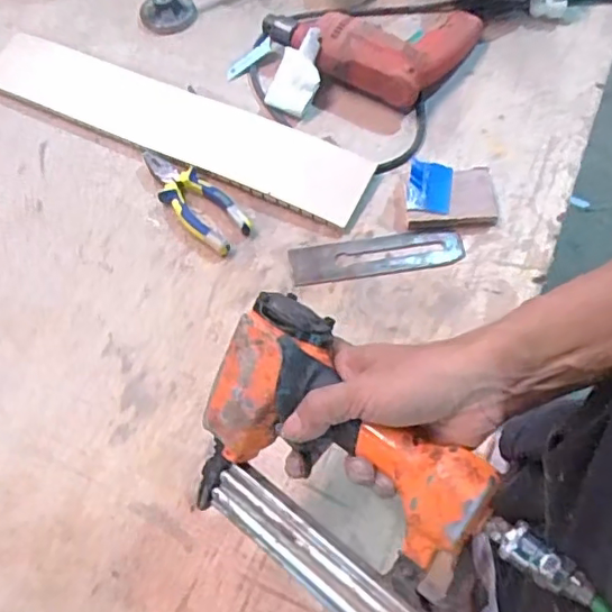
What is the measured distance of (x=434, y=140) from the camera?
2.393ft

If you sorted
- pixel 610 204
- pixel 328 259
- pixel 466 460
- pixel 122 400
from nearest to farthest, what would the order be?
1. pixel 466 460
2. pixel 122 400
3. pixel 328 259
4. pixel 610 204

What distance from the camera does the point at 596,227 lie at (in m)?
1.672

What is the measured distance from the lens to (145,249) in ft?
2.201

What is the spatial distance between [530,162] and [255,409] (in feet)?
1.549

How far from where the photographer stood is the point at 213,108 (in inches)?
29.46

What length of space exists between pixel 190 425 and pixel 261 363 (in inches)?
7.79

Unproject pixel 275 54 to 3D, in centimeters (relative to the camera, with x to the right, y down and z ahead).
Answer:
(-3.8, -31.1, 78.3)

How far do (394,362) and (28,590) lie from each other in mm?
382

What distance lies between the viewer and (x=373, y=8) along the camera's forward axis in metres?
0.817

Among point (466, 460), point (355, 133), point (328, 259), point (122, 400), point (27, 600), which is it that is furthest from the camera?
point (355, 133)

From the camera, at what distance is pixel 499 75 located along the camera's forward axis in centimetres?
78.0

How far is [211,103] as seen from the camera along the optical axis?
0.745 meters

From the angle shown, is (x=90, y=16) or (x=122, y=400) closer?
(x=122, y=400)

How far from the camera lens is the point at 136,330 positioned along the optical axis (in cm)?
63.7

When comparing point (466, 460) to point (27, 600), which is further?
point (27, 600)

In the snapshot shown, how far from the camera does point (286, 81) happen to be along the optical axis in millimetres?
738

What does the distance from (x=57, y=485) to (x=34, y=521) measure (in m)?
0.035

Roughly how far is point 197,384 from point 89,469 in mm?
123

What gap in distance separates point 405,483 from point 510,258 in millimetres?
354

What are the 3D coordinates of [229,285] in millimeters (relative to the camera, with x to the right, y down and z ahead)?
(-77, -21, 644)

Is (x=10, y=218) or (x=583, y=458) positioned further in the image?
(x=10, y=218)

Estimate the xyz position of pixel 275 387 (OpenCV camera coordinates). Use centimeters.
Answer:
(-2.0, 5.4, 42.3)
